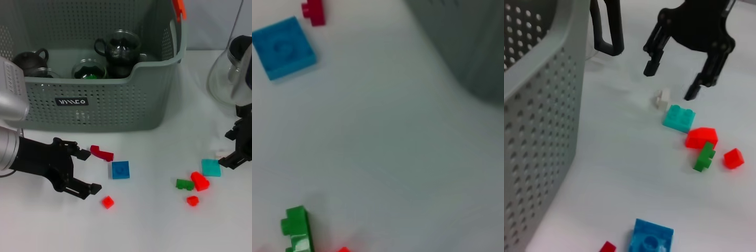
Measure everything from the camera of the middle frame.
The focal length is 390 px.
[INFO] width of the blue block seen at [282, 48] in scene: 3.2 centimeters
[INFO] closest to lens, the blue block seen at [282, 48] or the green block seen at [298, 237]: the green block
[INFO] the blue block seen at [282, 48] ↔ the green block seen at [298, 237] distance: 12.0 centimeters
